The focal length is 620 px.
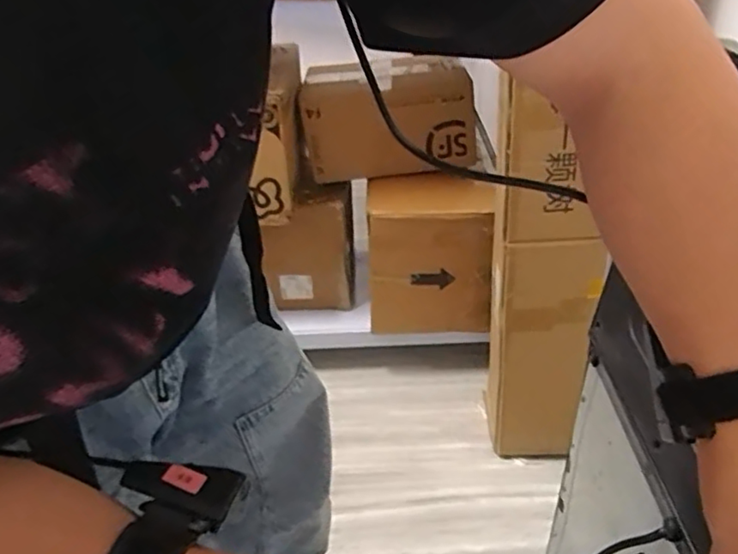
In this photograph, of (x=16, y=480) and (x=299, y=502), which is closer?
(x=16, y=480)

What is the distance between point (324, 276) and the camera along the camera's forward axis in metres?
1.558

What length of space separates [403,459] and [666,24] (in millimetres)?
1284

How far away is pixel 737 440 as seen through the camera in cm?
25.3

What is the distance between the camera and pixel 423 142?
1.454 m

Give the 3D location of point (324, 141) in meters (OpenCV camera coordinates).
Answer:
(-0.099, -0.316, 1.459)

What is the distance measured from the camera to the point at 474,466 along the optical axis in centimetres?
138.5

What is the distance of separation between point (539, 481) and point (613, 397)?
849 millimetres

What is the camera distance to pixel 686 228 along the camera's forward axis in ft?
0.809

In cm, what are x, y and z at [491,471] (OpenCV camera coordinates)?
(27.7, 43.7, 136.3)

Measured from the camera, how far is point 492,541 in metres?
1.227

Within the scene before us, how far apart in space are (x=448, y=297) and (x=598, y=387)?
2.957ft

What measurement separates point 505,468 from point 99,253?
3.984 ft

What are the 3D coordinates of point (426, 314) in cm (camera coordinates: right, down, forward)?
(14.3, 9.4, 151.5)

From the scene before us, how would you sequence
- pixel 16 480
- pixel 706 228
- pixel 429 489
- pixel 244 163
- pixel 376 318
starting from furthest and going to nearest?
pixel 376 318 > pixel 429 489 > pixel 16 480 > pixel 244 163 > pixel 706 228

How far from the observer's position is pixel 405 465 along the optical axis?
4.616 feet

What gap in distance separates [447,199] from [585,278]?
1.306 feet

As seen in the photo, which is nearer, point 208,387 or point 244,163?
point 244,163

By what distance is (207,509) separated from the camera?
37.0cm

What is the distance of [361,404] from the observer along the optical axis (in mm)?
1574

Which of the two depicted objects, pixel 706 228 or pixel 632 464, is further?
pixel 632 464

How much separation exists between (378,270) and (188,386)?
871 millimetres

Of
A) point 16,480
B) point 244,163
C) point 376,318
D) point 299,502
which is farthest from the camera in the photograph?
point 376,318
